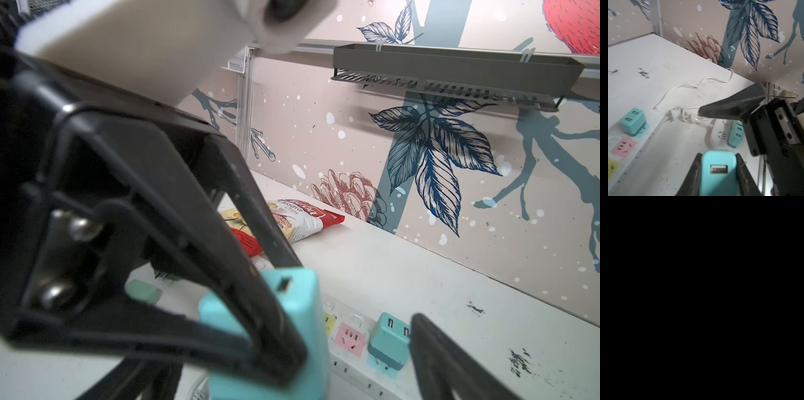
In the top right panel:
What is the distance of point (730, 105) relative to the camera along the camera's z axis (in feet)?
0.39

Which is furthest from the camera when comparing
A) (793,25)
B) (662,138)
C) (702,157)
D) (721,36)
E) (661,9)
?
(661,9)

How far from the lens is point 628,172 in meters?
0.26

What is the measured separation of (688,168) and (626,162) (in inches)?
5.10

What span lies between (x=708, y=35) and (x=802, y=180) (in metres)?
0.63

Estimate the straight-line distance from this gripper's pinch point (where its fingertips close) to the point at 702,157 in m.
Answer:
0.02

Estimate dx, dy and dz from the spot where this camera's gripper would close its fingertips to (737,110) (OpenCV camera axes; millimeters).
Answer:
(34, -32, 53)

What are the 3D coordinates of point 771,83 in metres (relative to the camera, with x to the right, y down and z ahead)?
(0.371, -0.076, 0.584)

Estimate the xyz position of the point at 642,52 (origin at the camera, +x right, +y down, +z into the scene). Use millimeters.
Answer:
(-289, -196, 539)

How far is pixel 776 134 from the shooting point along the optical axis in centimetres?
12.0

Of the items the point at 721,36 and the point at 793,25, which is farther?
the point at 721,36

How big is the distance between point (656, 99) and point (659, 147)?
0.499 ft

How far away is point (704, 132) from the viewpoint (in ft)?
1.12

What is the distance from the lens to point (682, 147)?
304mm

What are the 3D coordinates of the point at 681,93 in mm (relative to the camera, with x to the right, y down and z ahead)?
(-90, -15, 423)

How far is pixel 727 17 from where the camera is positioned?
48.9cm

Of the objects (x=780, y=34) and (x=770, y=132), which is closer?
(x=770, y=132)

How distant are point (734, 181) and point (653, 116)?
0.29 meters

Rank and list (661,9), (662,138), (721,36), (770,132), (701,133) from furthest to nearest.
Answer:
(661,9) → (721,36) → (701,133) → (662,138) → (770,132)

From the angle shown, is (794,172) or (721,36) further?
(721,36)

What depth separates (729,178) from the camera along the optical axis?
0.07 meters

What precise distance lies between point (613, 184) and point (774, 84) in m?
0.69

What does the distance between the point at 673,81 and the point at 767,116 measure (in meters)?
0.39

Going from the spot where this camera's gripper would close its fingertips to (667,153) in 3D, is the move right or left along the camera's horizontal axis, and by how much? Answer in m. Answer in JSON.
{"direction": "left", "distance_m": 0.103}

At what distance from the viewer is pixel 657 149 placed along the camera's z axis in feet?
0.96

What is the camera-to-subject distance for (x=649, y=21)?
0.67 meters

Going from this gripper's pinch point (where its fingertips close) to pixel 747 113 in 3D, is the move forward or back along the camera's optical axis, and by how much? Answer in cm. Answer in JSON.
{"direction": "forward", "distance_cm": 5.5}
